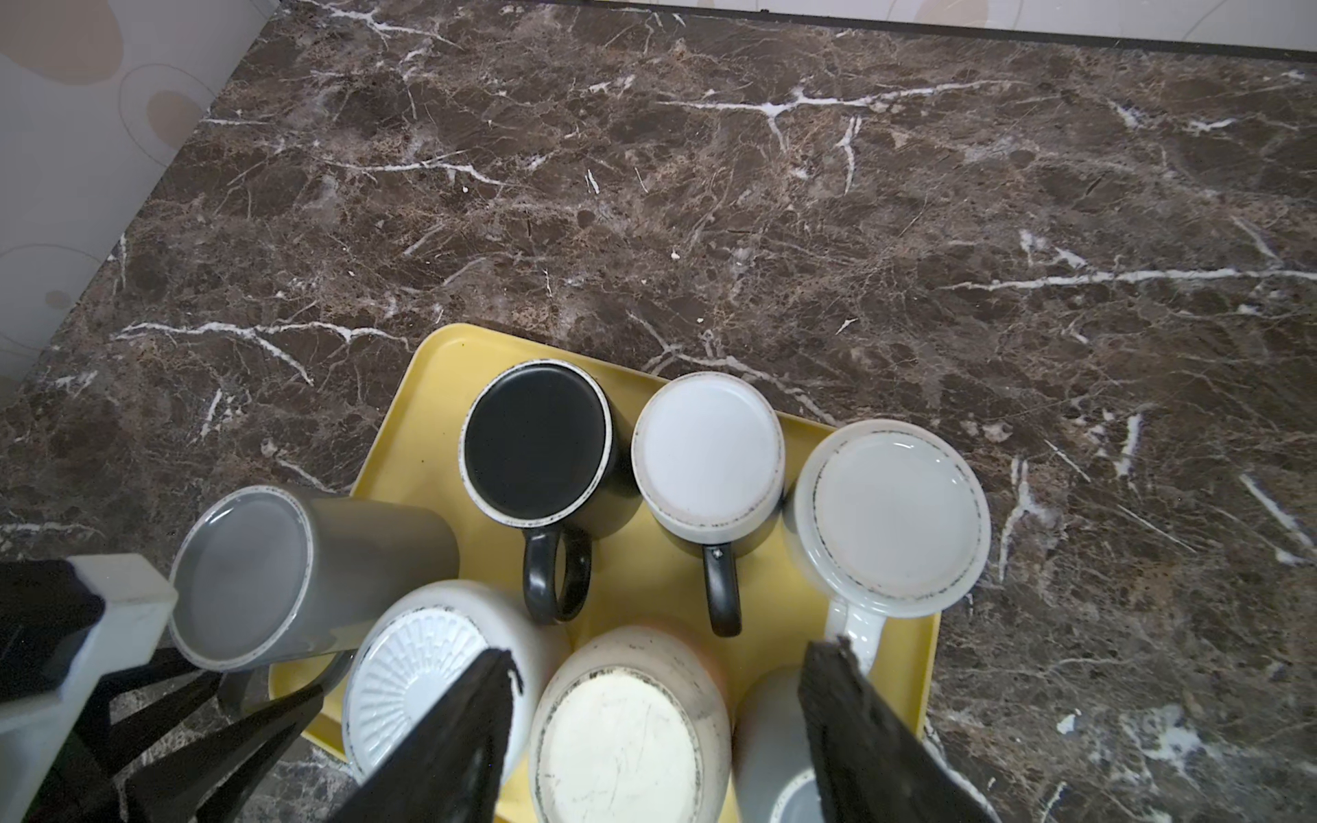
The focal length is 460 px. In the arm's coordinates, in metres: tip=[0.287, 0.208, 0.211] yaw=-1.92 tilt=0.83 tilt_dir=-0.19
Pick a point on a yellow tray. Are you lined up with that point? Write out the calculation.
Yellow tray: pixel (642, 570)
Spot straight below the gripper: (709, 614)
Gap right in the picture ≈ -0.041 m
Gap up in the picture ≈ 0.025 m
Picture right, in the arm's axes = (cos(yaw), sin(yaw)) = (cos(-1.92), sin(-1.92)) = (-0.342, -0.940)
Picture up, in the arm's axes = (-sin(yaw), cos(yaw)) = (0.940, -0.342)
Move = gap right × picture right + gap up × picture up = -0.041 × (-0.342, -0.940) + 0.025 × (0.940, -0.342) = (0.038, 0.030) m
Target = tip + move = (0.287, 0.208) + (0.038, 0.030) = (0.325, 0.238) m
Length of the move = √(0.038² + 0.030²) = 0.048 m
Lined up (within 0.02 m)? 0.048 ≥ 0.02, so no
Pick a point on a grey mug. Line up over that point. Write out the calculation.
Grey mug: pixel (242, 577)
Spot straight below the gripper: (709, 614)
Gap right in the picture ≈ -0.207 m
Gap up in the picture ≈ 0.020 m
Picture right, in the arm's axes = (cos(yaw), sin(yaw)) = (cos(-1.92), sin(-1.92)) = (-0.342, -0.940)
Picture up, in the arm's axes = (-sin(yaw), cos(yaw)) = (0.940, -0.342)
Move = gap right × picture right + gap up × picture up = -0.207 × (-0.342, -0.940) + 0.020 × (0.940, -0.342) = (0.090, 0.188) m
Target = tip + move = (0.287, 0.208) + (0.090, 0.188) = (0.377, 0.396) m
Length of the move = √(0.090² + 0.188²) = 0.208 m
Lined up to begin with (within 0.02 m)? 0.208 ≥ 0.02, so no
